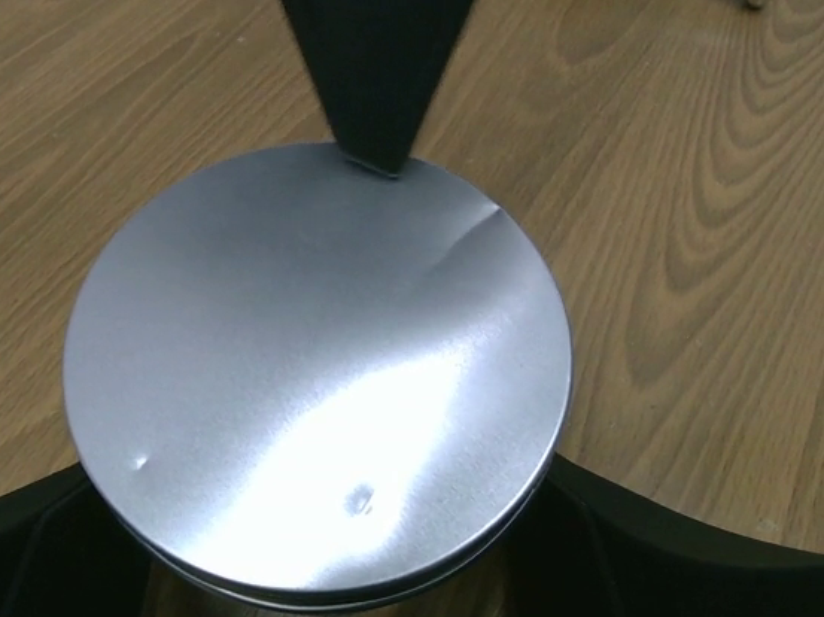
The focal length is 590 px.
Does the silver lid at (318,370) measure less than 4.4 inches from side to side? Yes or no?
yes
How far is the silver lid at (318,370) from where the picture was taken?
~3.5 inches
